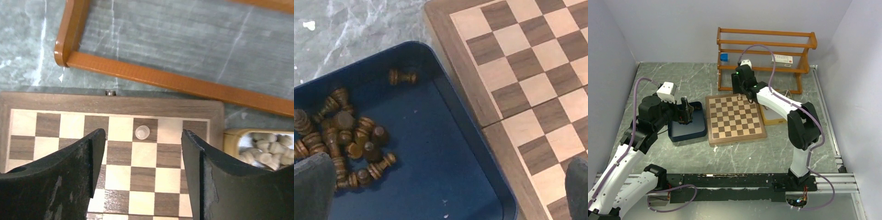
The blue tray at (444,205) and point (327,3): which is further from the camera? point (327,3)
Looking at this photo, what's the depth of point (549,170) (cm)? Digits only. 36.4
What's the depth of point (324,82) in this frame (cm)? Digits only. 34.5
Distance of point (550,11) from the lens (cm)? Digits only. 42.1
